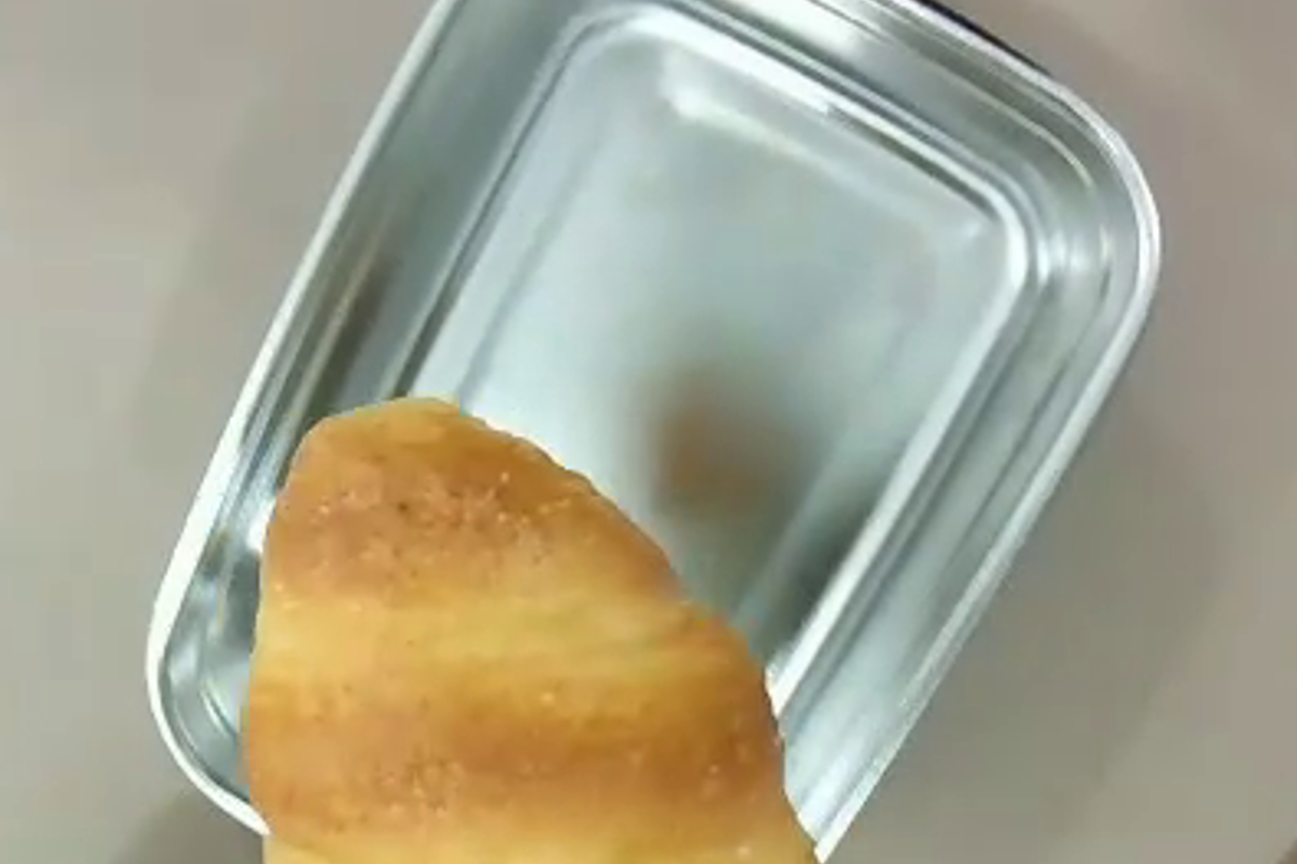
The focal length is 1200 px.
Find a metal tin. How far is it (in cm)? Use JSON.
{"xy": [701, 205], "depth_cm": 23.2}
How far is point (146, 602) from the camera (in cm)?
27.3
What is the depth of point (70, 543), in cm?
27.3
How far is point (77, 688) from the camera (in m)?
0.281
